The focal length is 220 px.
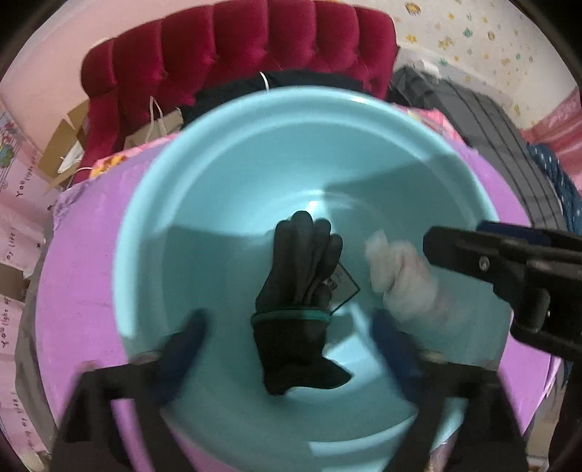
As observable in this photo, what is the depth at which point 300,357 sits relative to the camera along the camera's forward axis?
124 mm

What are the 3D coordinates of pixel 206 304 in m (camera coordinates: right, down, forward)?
(-0.058, 0.039, 0.151)

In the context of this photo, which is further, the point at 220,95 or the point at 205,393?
the point at 220,95

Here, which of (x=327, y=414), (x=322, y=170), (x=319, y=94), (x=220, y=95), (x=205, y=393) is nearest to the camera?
(x=205, y=393)

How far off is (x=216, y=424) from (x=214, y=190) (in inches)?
6.05

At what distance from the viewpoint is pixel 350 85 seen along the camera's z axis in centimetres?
62.4

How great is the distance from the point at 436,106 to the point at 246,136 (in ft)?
3.399

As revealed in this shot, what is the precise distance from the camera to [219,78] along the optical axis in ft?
1.911

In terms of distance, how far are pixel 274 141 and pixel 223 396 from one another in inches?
7.37

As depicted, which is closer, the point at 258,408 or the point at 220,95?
the point at 258,408

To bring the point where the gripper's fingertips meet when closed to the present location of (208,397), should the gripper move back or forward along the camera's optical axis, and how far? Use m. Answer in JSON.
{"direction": "back", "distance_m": 0.034}

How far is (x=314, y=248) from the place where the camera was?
0.526ft

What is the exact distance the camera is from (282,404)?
130 mm

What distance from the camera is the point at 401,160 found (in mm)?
170

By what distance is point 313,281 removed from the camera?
0.504ft

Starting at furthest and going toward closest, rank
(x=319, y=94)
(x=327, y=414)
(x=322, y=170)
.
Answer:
1. (x=322, y=170)
2. (x=319, y=94)
3. (x=327, y=414)

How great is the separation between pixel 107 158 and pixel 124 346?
386 millimetres

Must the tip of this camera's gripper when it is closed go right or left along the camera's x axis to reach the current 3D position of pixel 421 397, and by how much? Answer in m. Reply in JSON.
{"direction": "right", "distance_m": 0.045}

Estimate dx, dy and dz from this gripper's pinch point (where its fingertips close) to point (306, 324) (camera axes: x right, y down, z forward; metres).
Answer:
(0.012, 0.010, 0.000)

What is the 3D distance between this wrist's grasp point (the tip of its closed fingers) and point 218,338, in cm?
5.9

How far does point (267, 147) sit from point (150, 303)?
144 mm

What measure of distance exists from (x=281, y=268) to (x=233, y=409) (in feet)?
0.315

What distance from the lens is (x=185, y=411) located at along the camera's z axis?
7.9cm

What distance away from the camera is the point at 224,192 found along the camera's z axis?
0.165m

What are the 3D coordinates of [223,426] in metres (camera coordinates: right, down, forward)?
(-0.032, 0.090, 0.085)

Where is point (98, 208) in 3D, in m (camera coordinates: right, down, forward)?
(-0.232, -0.053, 0.198)

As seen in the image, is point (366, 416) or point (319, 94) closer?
point (366, 416)
